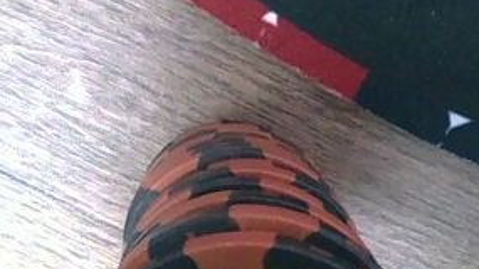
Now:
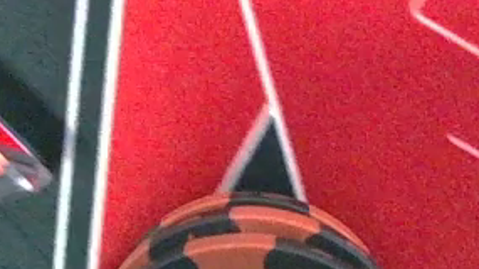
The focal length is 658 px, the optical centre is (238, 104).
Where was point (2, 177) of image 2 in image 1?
out of view
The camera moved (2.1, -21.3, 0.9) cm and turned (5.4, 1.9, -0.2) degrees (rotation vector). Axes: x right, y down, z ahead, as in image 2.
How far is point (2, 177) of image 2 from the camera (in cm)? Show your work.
Same point in image 1: out of view, so can't triangulate
Depth ≈ 9.2 cm
